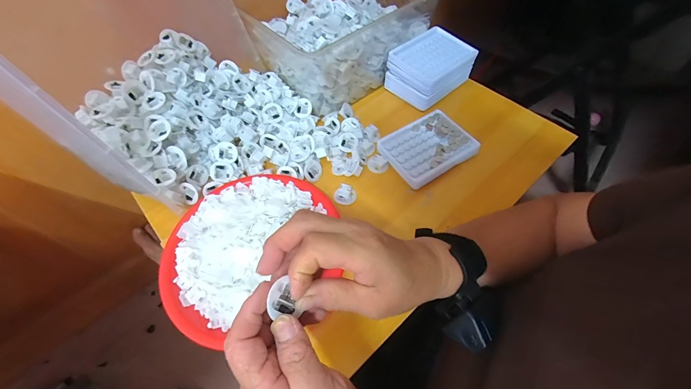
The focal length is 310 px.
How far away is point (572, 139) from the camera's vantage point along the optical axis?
510mm

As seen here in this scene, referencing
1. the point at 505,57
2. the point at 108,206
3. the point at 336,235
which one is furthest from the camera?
the point at 505,57

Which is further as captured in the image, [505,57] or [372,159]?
[505,57]

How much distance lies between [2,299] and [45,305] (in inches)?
3.28

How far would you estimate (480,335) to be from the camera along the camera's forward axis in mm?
250

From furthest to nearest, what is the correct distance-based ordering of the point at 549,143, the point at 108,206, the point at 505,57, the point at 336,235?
1. the point at 505,57
2. the point at 108,206
3. the point at 549,143
4. the point at 336,235

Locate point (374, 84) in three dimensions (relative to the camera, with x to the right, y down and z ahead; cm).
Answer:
(5.4, -20.6, 57.6)

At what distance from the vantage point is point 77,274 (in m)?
0.723

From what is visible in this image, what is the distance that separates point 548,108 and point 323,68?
1.100 meters

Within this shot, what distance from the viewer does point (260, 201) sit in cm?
43.2

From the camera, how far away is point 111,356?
82.1cm

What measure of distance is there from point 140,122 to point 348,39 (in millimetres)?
321

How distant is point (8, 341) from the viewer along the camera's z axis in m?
0.711

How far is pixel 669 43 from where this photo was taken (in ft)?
3.717

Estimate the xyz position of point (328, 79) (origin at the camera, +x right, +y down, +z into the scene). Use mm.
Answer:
(-28, -187, 504)

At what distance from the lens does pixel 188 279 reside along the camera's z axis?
383mm

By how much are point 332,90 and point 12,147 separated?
52.5cm

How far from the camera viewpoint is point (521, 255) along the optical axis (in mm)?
309

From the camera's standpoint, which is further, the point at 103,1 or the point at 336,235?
the point at 103,1

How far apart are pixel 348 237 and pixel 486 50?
57.09 inches

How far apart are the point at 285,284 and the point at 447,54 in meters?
0.496

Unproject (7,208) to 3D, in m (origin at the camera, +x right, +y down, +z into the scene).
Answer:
(-0.585, 0.025, 0.533)

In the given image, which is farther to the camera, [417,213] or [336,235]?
[417,213]
